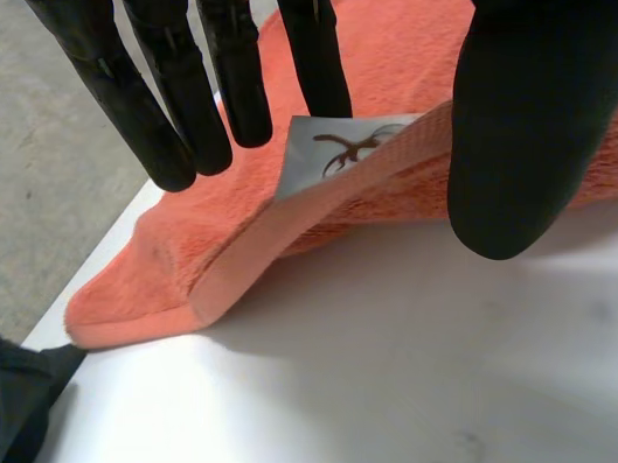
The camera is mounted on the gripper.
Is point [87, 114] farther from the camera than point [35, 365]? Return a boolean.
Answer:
True
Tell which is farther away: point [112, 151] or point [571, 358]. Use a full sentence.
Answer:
Between point [112, 151] and point [571, 358], the one lying at greater depth is point [112, 151].
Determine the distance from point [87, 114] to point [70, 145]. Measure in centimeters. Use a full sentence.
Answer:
The segment joining point [87, 114] and point [70, 145] has a length of 4.7cm.
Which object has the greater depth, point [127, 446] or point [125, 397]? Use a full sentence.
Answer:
Of the two, point [127, 446] and point [125, 397], the farther is point [125, 397].
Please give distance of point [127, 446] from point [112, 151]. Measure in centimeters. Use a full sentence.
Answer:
As the crow flies, point [127, 446] to point [112, 151] is 48.7cm.
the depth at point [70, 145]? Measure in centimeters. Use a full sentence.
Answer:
Along the camera's viewing axis, point [70, 145] is 57.9cm out.
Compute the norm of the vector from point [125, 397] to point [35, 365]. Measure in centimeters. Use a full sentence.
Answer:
The vector from point [125, 397] to point [35, 365] has a length of 5.8cm.
